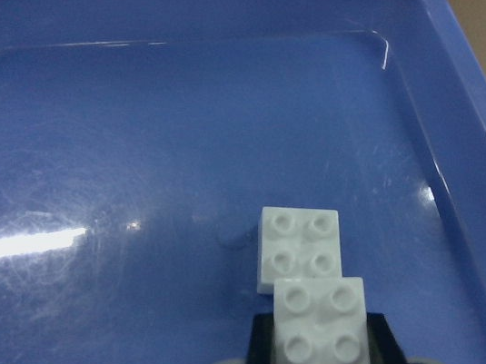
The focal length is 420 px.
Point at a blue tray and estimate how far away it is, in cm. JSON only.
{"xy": [170, 106], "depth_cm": 21.0}
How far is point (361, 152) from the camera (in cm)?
21.4
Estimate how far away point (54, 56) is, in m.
0.214
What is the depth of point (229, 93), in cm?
21.9
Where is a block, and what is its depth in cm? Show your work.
Position in the image: (319, 312)
Edge pixels: (274, 327), (365, 326)
Apparent size = √((365 - 274)² + (327 - 326)²) = 91 px
True size ≈ 3.1 cm
Depth = focal length × true size / apparent size = 420 × 3.1 / 91 = 14.3 cm
